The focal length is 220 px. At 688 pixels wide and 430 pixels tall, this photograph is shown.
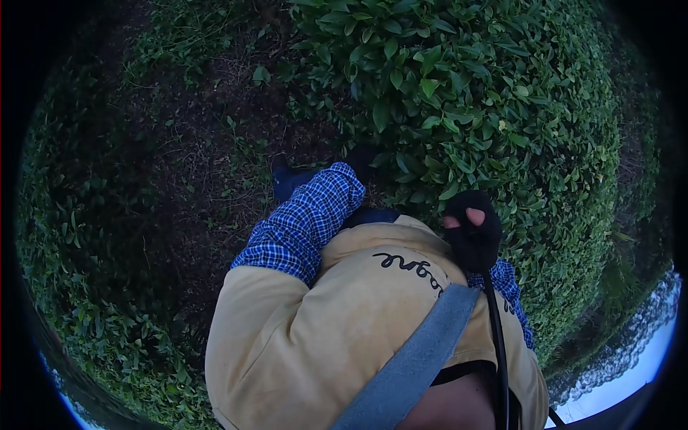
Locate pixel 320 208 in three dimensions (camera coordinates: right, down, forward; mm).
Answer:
(-48, -23, 333)

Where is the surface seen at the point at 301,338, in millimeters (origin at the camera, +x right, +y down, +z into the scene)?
(-35, 79, 134)

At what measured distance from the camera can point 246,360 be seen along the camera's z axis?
11.8 centimetres

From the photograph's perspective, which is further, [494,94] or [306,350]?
[494,94]

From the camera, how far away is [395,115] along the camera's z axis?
1.209ft

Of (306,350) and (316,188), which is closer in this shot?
(306,350)

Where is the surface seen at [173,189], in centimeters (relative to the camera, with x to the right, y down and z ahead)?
(-99.9, -19.0, 92.2)

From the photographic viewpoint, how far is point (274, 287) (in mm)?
194

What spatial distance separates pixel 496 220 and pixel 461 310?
0.408 feet

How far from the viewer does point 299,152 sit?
1.044 m

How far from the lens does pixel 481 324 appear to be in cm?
17.2

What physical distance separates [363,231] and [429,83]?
23.8 cm

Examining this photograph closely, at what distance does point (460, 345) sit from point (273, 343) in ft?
0.517

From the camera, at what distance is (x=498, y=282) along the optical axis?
0.896 ft

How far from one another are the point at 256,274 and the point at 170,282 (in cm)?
158.7

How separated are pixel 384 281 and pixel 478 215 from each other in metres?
0.139

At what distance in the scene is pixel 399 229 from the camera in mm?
330

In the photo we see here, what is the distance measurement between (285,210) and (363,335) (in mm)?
213

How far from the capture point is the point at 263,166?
1.033 meters

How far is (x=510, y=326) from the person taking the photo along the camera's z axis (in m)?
0.175
